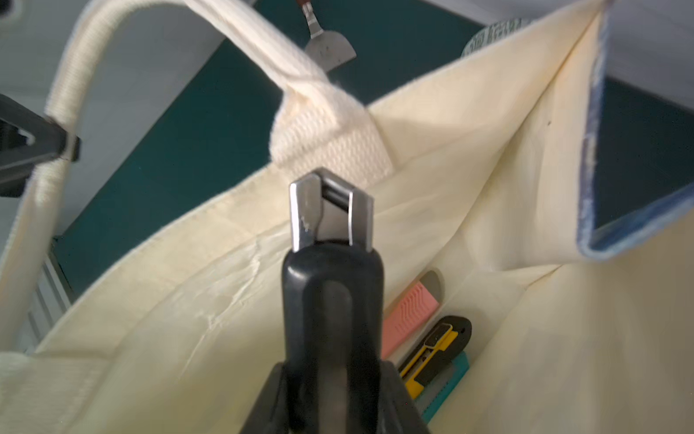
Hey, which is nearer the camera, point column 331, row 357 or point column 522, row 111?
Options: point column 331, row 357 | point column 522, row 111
point column 331, row 357
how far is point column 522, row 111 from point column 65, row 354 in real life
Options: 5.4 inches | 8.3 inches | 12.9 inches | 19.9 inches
8.3 inches
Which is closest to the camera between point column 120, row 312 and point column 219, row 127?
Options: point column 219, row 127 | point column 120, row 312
point column 120, row 312
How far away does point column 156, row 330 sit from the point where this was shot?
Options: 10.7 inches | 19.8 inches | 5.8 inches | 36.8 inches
5.8 inches
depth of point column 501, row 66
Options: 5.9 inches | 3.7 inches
3.7 inches
